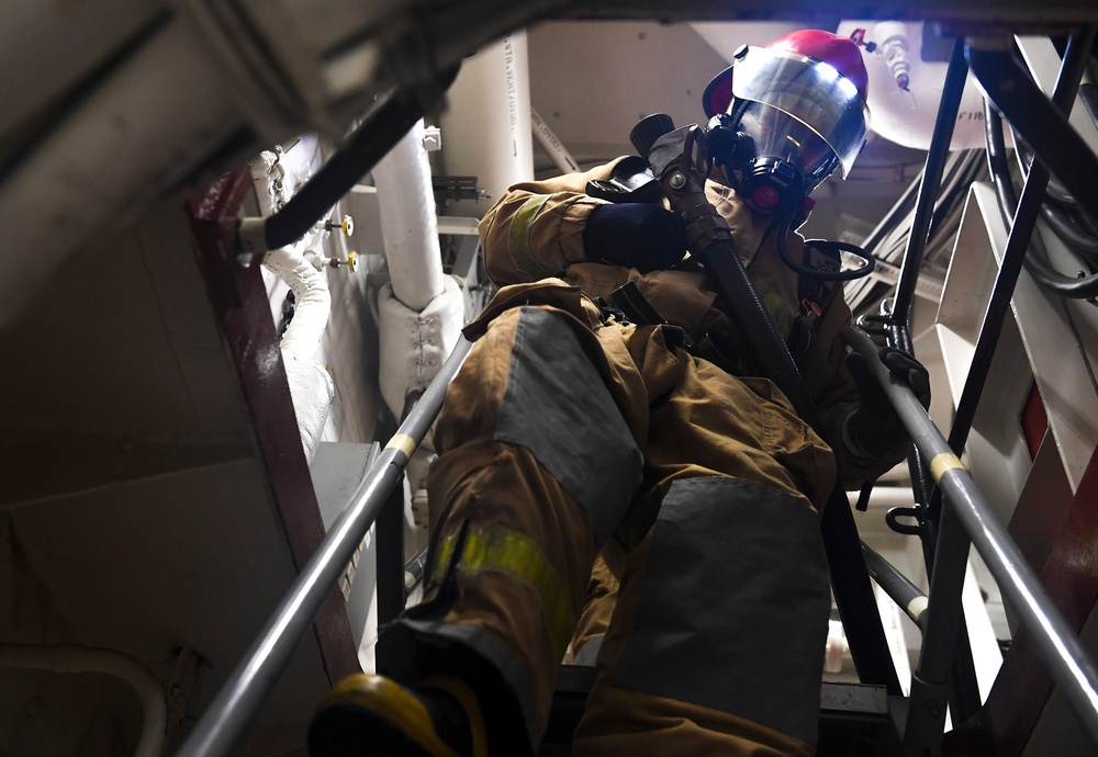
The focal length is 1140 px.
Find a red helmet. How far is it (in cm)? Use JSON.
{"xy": [800, 86], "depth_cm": 236.8}
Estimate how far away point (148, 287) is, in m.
1.491
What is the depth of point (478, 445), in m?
1.541
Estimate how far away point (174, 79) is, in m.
1.078
